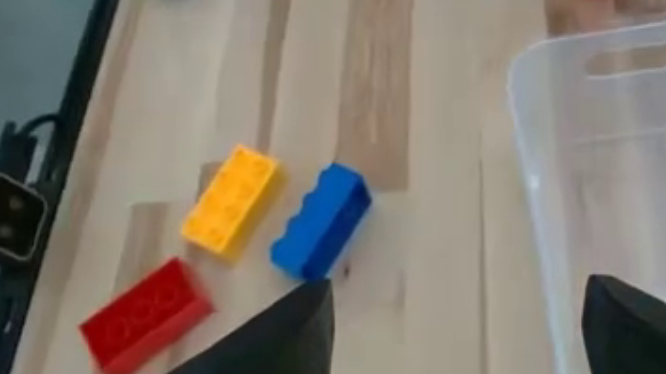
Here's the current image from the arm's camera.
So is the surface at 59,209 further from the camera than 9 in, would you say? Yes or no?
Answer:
yes
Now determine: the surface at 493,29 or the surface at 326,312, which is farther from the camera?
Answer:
surface at 493,29
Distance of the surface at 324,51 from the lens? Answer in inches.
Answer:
16.5
